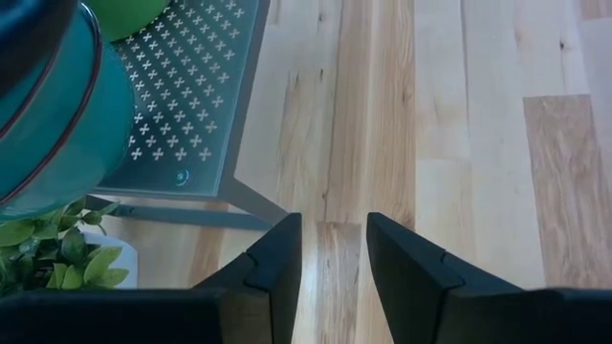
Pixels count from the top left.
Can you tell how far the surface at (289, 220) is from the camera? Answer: The depth is 9.9 centimetres.
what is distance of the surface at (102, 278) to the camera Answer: Its depth is about 20.9 centimetres.
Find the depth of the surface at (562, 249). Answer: 22.0 centimetres, roughly.
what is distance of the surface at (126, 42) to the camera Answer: I'd estimate 21.9 centimetres.
